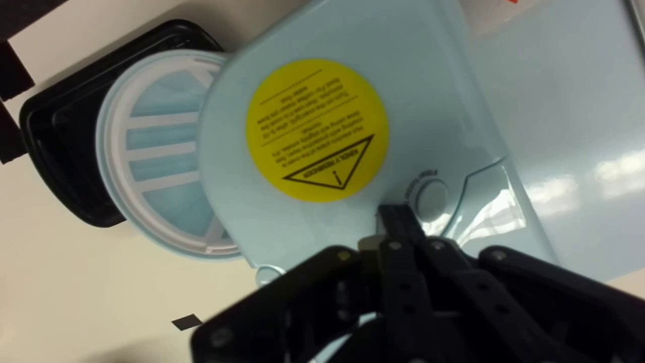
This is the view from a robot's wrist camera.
[request] Verify: width of the yellow sticker > 200 mm?
[reply] Nope
[request] For this image, determine the depth of the yellow sticker. Measure in mm. Roughly is fine.
[reply] 166
[request] How far is the yellow sticker near (x=318, y=130) from the round button near (x=431, y=199), in mm? Roughly is fine.
[reply] 60
